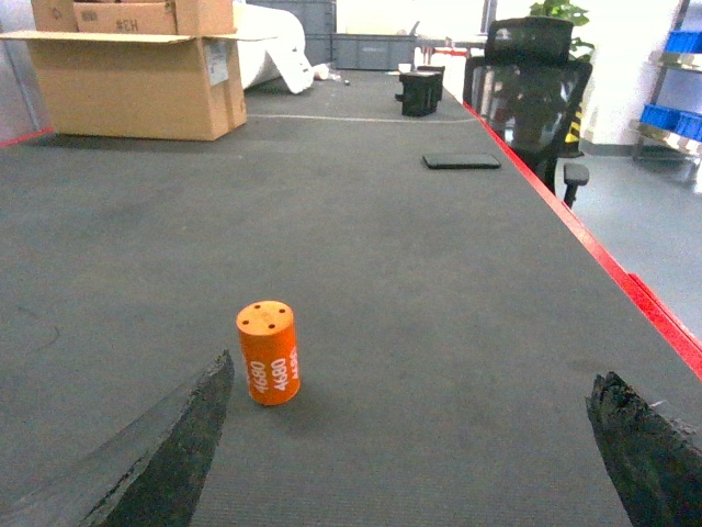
> What's the 3D distance the orange cap located at (x=268, y=354) to the spot at (x=635, y=501)? Measure in centimetres. Roughly is fine.
29
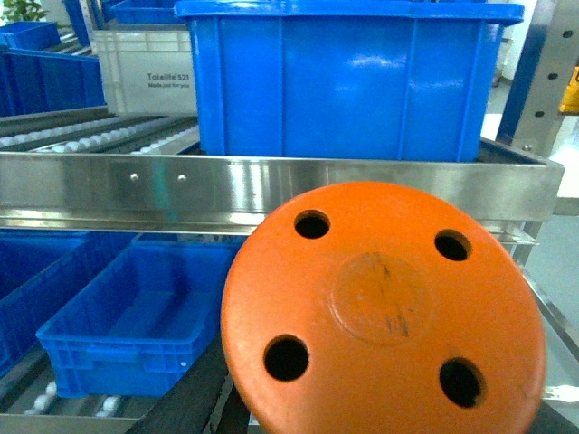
> What's the 3D distance the orange cap located at (x=384, y=312) to the spot at (x=34, y=194)? Measure in centimetres. Roughly is fine.
50
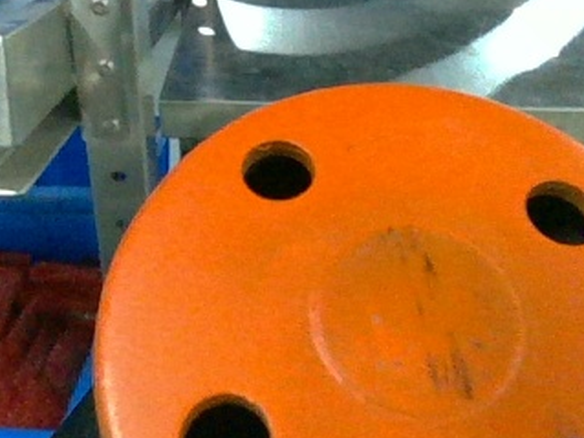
> What's the 3D distance the spot at (x=75, y=321) to the orange cap located at (x=423, y=385)? Measure in centimetres. Roughly is fine.
96
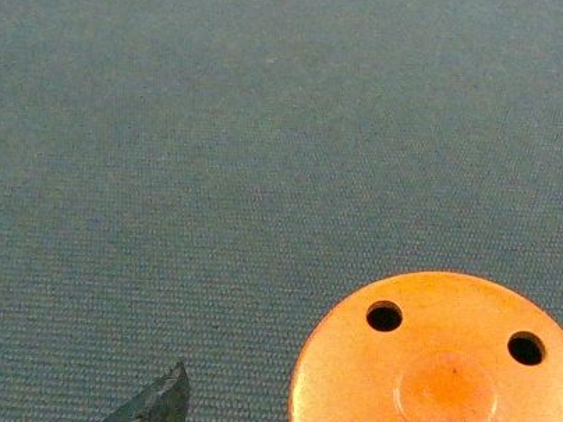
> What's the 3D distance the orange cap located at (x=448, y=421) to the spot at (x=457, y=32)? Measure in centimetres. Roughly is fine.
27
